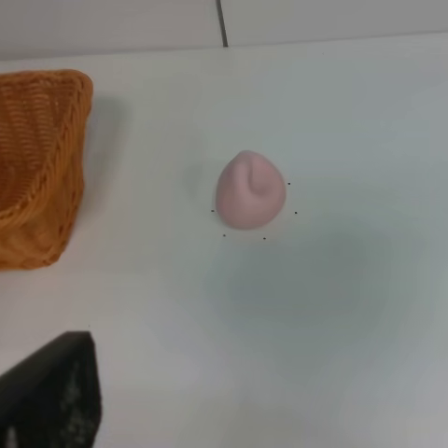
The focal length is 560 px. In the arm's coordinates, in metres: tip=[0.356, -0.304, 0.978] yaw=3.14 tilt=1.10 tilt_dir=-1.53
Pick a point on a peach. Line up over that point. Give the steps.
Peach: at (247, 189)
Going straight down, the gripper lands: below the image
Error right in the image ≈ -0.060 m
Error up in the image ≈ 0.280 m
Image right, in the arm's axes = (cos(yaw), sin(yaw)) = (cos(3.14), sin(3.14)) = (-1.000, 0.002)
Image up, in the arm's axes = (-sin(yaw), cos(yaw)) = (-0.002, -1.000)
Move = error right × image right + error up × image up = -0.060 × (-1.000, 0.002) + 0.280 × (-0.002, -1.000) = (0.059, -0.280) m
New position = tip + move = (0.356, -0.304) + (0.059, -0.280) = (0.415, -0.584) m
Distance to move = √(0.059² + (-0.280)²) = 0.286 m
Lined up already (within 0.02 m)? 0.286 ≥ 0.02, so no
